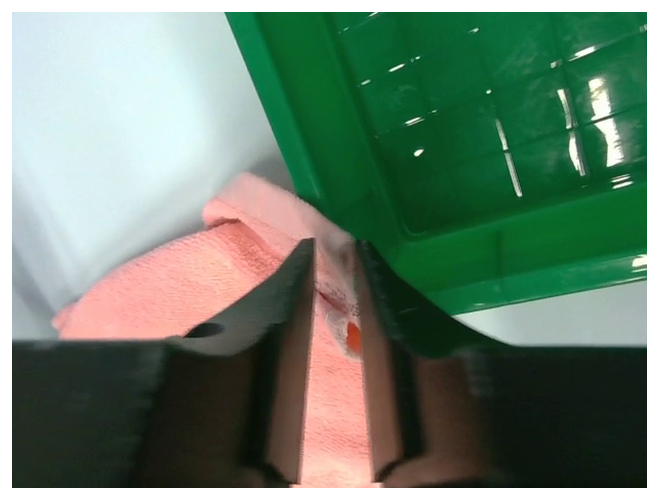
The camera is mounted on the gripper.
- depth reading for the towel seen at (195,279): 27.2 cm.
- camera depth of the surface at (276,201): 18.0 cm.
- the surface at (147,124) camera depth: 27.2 cm.
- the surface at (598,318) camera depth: 18.7 cm.
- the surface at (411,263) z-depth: 20.3 cm.
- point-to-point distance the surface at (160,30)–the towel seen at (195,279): 16.2 cm.
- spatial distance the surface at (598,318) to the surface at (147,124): 29.0 cm.
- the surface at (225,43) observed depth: 23.9 cm.
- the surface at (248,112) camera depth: 24.1 cm.
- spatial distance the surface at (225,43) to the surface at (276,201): 12.3 cm.
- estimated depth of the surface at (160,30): 25.6 cm.
